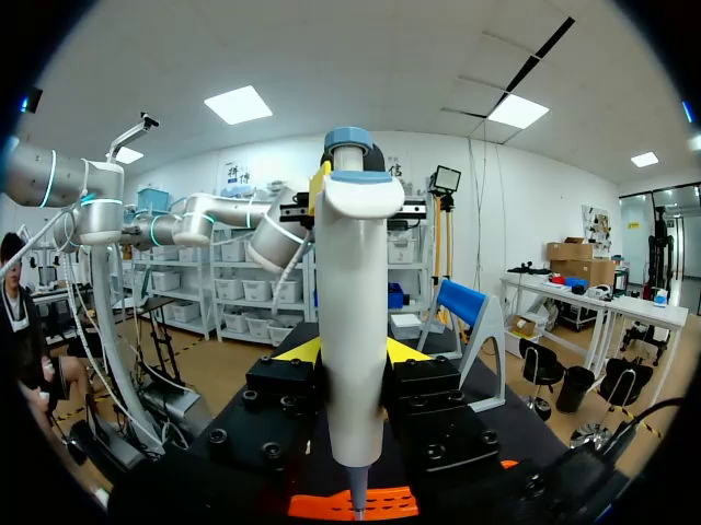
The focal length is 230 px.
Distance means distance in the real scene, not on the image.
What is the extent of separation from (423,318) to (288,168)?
2.459m

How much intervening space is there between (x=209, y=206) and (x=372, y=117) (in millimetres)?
2339

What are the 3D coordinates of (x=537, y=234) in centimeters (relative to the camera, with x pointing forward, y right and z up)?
(261.4, 267.1, 31.3)

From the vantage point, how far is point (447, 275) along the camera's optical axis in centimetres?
226.6

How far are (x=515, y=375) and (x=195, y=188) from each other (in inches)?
179.27

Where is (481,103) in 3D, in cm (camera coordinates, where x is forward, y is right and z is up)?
(177.8, 133.3, 161.6)

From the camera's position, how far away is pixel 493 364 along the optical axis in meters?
1.748

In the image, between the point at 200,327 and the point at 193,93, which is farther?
the point at 200,327

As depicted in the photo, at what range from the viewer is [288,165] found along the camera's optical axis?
2.728 metres

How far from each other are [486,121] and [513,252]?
5.744 ft

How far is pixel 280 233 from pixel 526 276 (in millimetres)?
2517

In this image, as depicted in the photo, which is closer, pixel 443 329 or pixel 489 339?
pixel 443 329

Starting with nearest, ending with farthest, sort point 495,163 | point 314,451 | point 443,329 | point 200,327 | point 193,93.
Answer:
point 314,451 < point 443,329 < point 193,93 < point 200,327 < point 495,163

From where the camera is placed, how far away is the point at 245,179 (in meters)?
2.752

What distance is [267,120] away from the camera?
7.482ft

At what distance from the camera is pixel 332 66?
1.459 meters

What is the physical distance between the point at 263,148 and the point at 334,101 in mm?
1273

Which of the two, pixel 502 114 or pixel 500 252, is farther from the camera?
pixel 500 252

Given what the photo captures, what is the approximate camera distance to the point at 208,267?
8.565ft

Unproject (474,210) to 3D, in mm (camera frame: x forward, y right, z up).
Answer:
(2644, 1529, 582)

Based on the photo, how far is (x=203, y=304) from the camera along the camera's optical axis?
7.447 feet

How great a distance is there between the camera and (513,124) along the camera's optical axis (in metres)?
1.976

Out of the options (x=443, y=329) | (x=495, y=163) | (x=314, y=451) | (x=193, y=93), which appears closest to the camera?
(x=314, y=451)
